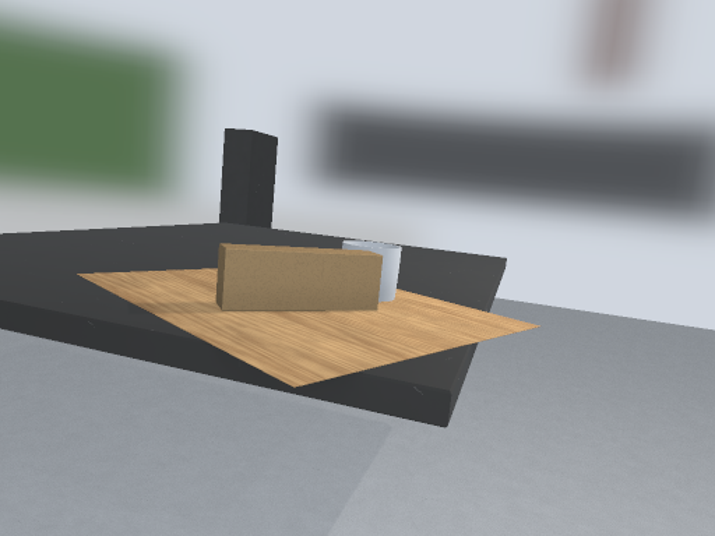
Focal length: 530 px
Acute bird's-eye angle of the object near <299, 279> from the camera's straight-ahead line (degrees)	66°
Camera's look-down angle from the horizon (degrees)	8°
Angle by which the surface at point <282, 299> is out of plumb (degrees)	0°
